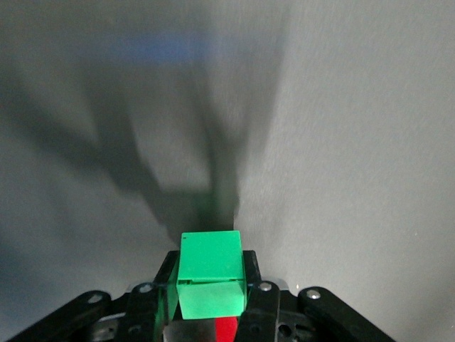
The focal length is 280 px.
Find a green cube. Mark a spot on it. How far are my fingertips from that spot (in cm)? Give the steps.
Where the fingertips would meet: at (212, 278), depth ≈ 16.4 cm
Green cube: at (210, 271), depth ≈ 13.9 cm
Forward = object depth − fingertip depth = 13.9 − 16.4 = -2.5 cm
Right of the fingertips ≈ 0.0 cm
Down from the fingertips ≈ -1.3 cm
Straight-line distance = √(forward² + right² + down²) = √((-2.5)² + 0.0² + (-1.3)²) = 2.8 cm
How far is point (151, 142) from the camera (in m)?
0.143
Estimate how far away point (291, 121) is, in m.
0.142
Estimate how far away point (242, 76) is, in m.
0.128
